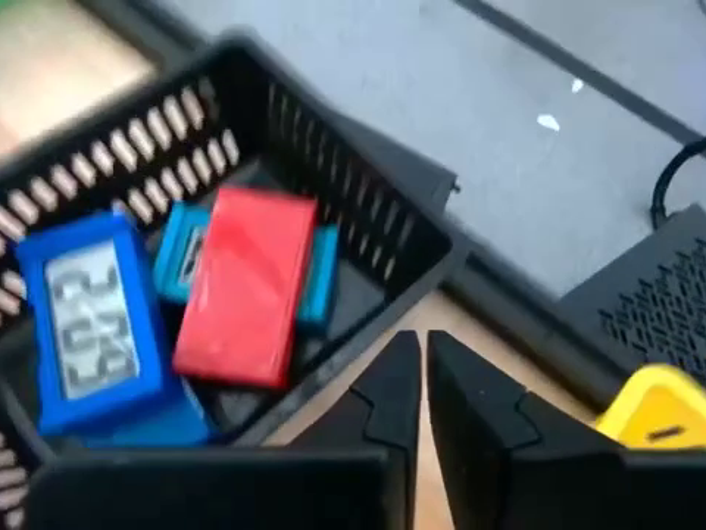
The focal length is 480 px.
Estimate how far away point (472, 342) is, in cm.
18.0
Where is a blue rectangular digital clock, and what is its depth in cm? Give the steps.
Position in the image: (109, 382)
Edge pixels: (58, 227), (121, 433)
Size in pixels = √((121 − 58)² + (433 − 227)²) = 215 px
True size ≈ 7.0 cm
Depth = focal length × true size ÷ size in pixels = 480 × 7.0 ÷ 215 = 15.6 cm
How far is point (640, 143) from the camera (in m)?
1.259
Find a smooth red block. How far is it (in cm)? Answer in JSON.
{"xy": [233, 343], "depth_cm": 15.0}
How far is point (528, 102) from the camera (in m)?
1.294
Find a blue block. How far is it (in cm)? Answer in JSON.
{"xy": [315, 309], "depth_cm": 16.7}
